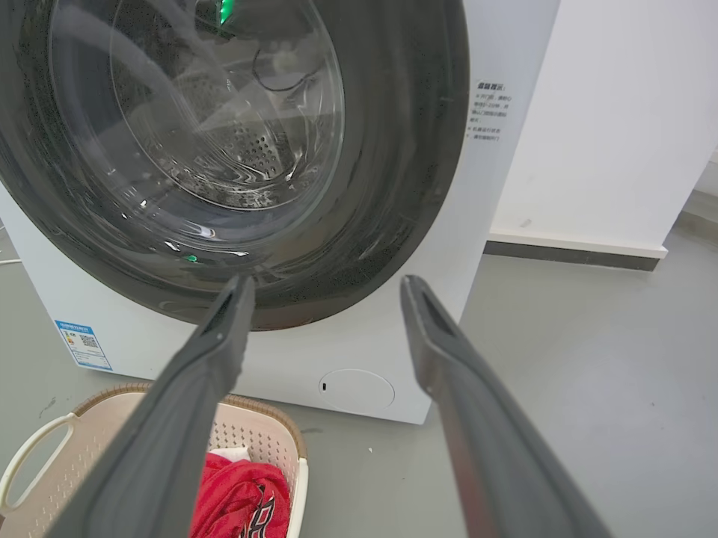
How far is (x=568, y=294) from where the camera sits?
97.6 centimetres

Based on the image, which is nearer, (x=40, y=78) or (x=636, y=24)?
(x=40, y=78)

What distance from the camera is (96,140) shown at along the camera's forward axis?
382 millimetres

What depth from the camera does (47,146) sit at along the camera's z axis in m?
0.36

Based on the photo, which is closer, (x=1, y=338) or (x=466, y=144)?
(x=466, y=144)

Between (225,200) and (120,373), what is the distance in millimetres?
417

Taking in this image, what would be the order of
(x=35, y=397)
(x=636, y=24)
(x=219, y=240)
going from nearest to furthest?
(x=219, y=240) < (x=35, y=397) < (x=636, y=24)

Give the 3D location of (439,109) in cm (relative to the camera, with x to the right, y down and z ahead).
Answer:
(6.1, -12.3, 28.8)

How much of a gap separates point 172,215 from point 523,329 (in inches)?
29.78

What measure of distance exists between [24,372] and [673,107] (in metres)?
1.45

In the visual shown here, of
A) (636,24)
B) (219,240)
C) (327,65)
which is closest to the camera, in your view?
(327,65)

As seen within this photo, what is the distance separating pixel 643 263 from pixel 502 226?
1.299 feet

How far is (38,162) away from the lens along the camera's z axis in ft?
1.19

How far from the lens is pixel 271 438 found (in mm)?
473

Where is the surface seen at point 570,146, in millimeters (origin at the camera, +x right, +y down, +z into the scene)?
(498, -292, 914)

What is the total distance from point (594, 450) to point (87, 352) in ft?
2.84

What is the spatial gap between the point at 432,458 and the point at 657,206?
0.87 m

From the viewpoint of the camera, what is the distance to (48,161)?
0.36 meters

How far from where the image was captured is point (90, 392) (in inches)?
24.12

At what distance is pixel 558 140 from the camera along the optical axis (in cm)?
90.9

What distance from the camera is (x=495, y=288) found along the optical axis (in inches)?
38.31

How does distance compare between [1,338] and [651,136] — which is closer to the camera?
[1,338]

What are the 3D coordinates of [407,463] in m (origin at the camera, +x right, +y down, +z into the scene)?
(0.072, 0.299, 0.574)
